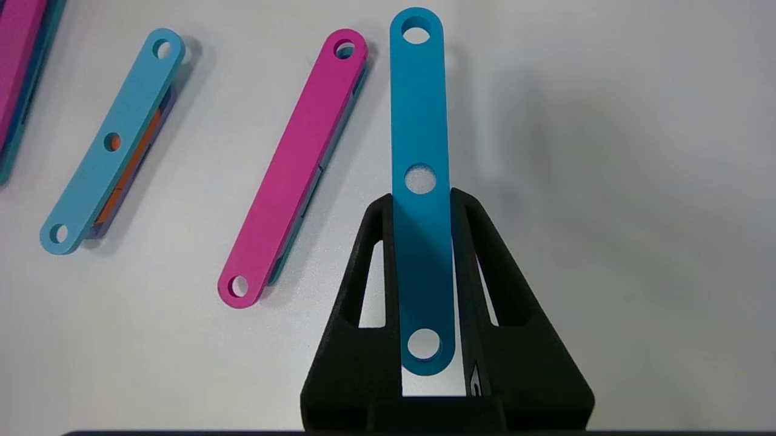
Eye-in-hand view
Prompt: Planning a pinch grasp on the slanted pink strip near 297,163: how wide is it? Use a full sentence.
Response: A grasp on the slanted pink strip near 297,163 requires a jaw opening of about 2.0 centimetres.

Prompt: What's the biggest dimension of the slanted pink strip near 297,163? Use a full sentence.
Response: The estimate for the length of the slanted pink strip near 297,163 is 12.9 centimetres.

Prompt: what depth is the blue strip near 418,122 at
Use a full sentence.
Response: Relative to the camera, the blue strip near 418,122 sits at a depth of 13.0 centimetres.

